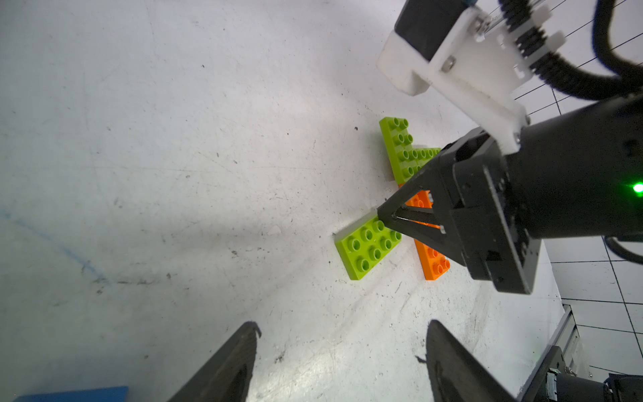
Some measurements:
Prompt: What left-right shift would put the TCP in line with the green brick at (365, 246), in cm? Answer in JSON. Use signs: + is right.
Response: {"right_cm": 2.7}

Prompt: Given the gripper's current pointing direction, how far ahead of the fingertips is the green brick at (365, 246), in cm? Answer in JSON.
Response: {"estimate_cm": 8.3}

